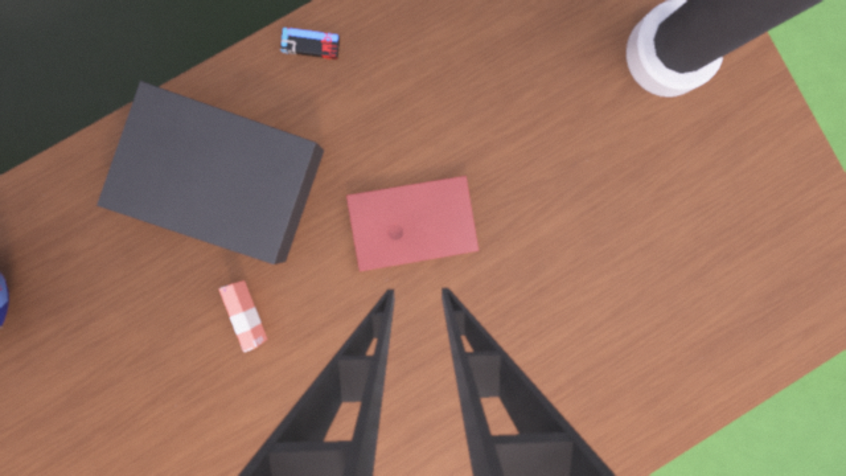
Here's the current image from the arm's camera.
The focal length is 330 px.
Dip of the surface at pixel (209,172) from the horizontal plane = 0 degrees
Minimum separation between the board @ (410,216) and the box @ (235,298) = 11.1 cm
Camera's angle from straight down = 2 degrees
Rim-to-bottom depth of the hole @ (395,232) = 0.5 cm
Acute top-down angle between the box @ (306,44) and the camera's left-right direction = 6 degrees
